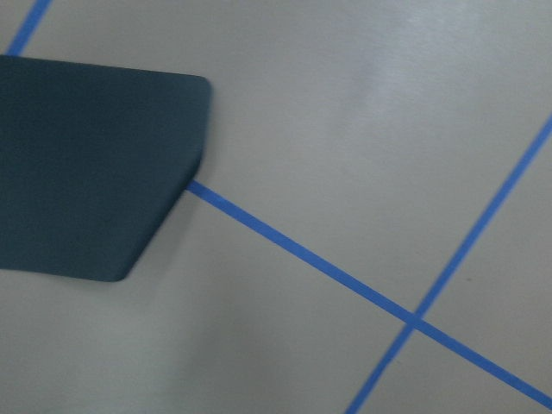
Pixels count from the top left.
Query: Camera distance of the surface at (98, 269)? Roughly is fine.
Result: ~312 mm
Query: What's the z-distance of the surface at (76, 345) from the camera? Roughly is fine.
Result: ~326 mm
Query: The surface at (308, 98) is how far from the camera? Roughly is fine.
Result: ~318 mm
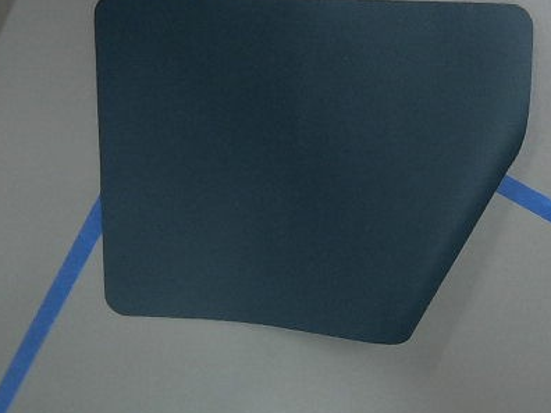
Query: Camera distance of the surface at (178, 28)? Roughly is fine.
Result: ~307 mm
Query: What's the z-distance of the surface at (36, 191) from the camera? Roughly is fine.
Result: ~337 mm
Query: The surface at (10, 219) is how far from the camera? Roughly is fine.
Result: ~342 mm
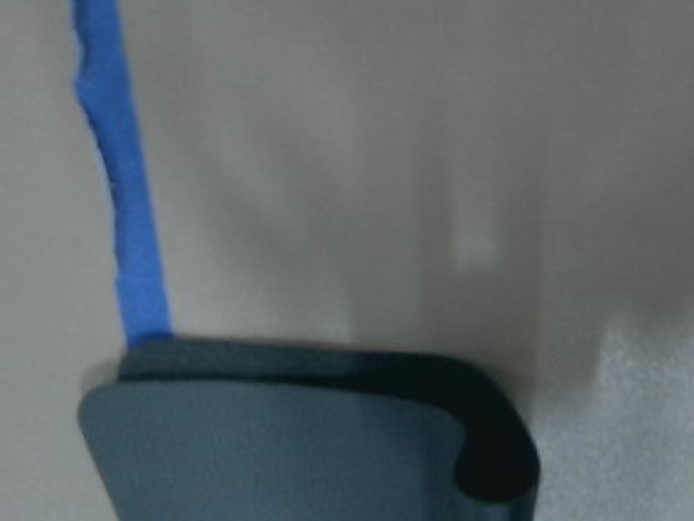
Query: Camera distance of the surface at (72, 497)? Roughly is fine.
Result: ~195 mm
Query: What's the z-distance of the surface at (579, 221) from the camera? Roughly is fine.
Result: ~131 mm
Query: The surface at (6, 133) is how far from the camera? Roughly is fine.
Result: ~146 mm
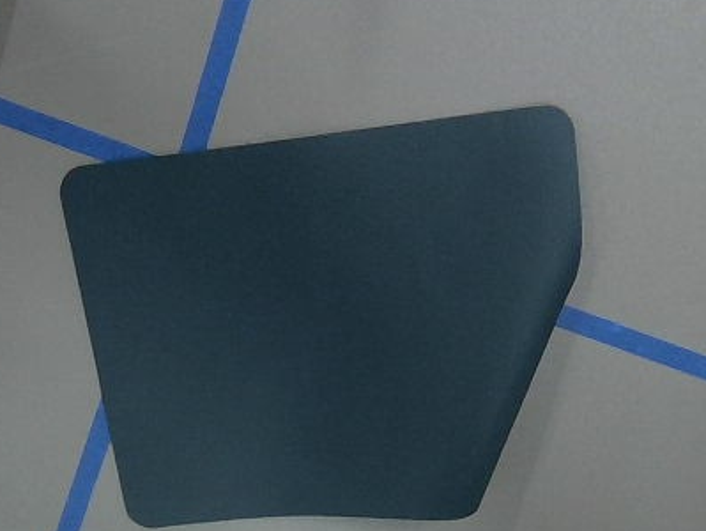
Query: Camera distance of the surface at (429, 376)? Roughly is fine.
Result: ~345 mm
Query: What's the z-distance of the surface at (558, 7) from the camera? Roughly is fine.
Result: ~324 mm
Query: The surface at (85, 413) is how far from the camera? Roughly is fine.
Result: ~350 mm
